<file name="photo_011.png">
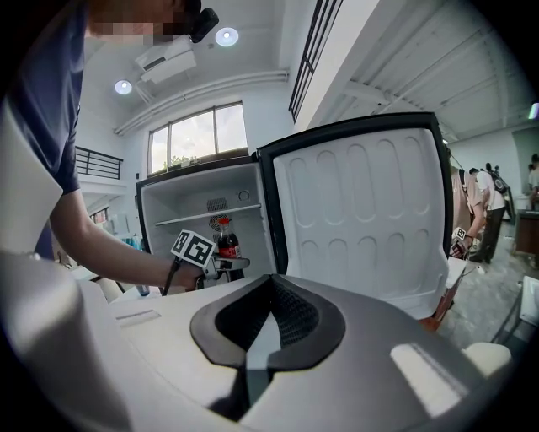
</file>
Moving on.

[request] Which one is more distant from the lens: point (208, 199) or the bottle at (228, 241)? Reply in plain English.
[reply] Measured from the camera, the farther of point (208, 199) and the bottle at (228, 241) is point (208, 199).
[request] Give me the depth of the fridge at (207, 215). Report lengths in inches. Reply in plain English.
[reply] The depth of the fridge at (207, 215) is 14.3 inches.
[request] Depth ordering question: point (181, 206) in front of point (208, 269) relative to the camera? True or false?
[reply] False.
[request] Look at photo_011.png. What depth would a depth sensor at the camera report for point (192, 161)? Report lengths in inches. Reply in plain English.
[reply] From where the picture was taken, point (192, 161) is about 127.4 inches away.
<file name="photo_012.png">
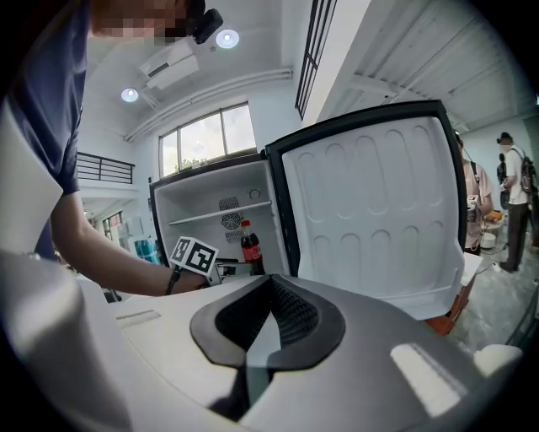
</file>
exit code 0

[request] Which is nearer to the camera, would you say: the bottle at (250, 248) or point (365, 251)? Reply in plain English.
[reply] Between the bottle at (250, 248) and point (365, 251), the one that comes first in depth is point (365, 251).
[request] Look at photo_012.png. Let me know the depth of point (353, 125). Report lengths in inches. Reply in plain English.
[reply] In camera coordinates, point (353, 125) has a depth of 7.3 inches.
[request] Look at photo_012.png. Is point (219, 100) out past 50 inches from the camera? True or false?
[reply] True.
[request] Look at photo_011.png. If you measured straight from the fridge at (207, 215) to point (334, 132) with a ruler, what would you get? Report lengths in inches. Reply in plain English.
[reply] The 3D distance between the fridge at (207, 215) and point (334, 132) comes to 15.2 inches.
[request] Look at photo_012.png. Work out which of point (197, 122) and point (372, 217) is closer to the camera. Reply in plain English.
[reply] Between point (197, 122) and point (372, 217), the one more in the foreground is point (372, 217).
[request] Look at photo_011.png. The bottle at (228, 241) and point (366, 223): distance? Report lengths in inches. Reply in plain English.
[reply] Point (366, 223) lies at a distance from the bottle at (228, 241) of about 13.3 inches.
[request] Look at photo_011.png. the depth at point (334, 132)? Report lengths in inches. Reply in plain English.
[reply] The z-distance from the camera to point (334, 132) is 8.0 inches.
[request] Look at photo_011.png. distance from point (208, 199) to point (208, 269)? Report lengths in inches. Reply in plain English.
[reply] Point (208, 199) and point (208, 269) are 13.2 inches apart.
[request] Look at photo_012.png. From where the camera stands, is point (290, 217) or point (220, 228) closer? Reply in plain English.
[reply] Out of point (290, 217) and point (220, 228), closest to the camera is point (290, 217).
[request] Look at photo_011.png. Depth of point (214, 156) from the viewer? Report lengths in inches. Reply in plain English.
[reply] From the lens, point (214, 156) is about 127.7 inches away.
